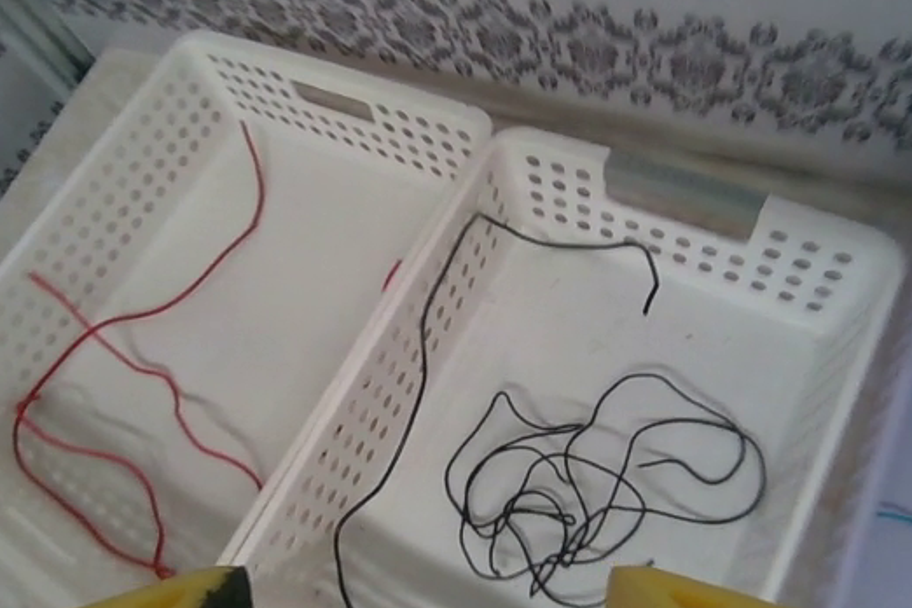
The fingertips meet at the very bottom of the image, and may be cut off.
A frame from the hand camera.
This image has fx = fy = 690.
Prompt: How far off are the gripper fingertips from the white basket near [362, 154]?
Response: approximately 0.430 m

